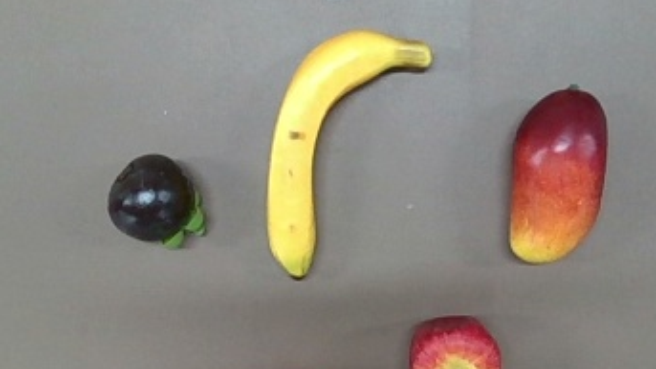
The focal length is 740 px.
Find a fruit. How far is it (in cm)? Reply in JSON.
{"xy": [559, 150], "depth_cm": 48.4}
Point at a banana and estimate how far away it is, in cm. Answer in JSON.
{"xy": [356, 56], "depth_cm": 50.5}
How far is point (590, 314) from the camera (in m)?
0.558
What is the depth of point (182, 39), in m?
0.543
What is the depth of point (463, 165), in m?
0.546
